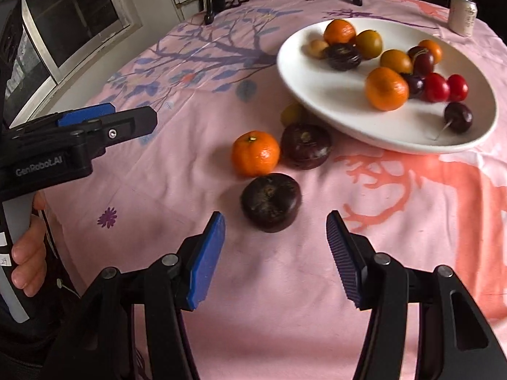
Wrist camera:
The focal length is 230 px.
If a scanner read the photo column by column starting from the left, which would it reach first: the orange fruit @ (385, 89) or the dark wrinkled fruit @ (271, 200)?
=> the dark wrinkled fruit
Poking the orange fruit @ (385, 89) so it moves away from the image's vertical centre line: right or left side?
=> left
In top-left-origin pixel coordinates, is the y of the dark wrinkled fruit @ (271, 200) minus the y of the orange fruit @ (385, 89) negative or positive?
=> positive
